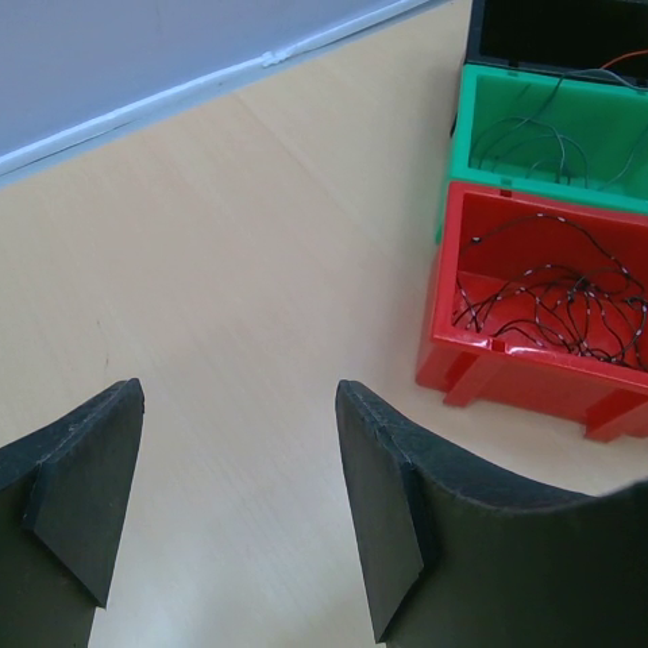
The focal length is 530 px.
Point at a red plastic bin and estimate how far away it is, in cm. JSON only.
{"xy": [620, 401], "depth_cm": 28.9}
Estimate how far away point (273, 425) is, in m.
0.34
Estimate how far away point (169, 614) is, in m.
0.29
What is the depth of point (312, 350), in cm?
36.5
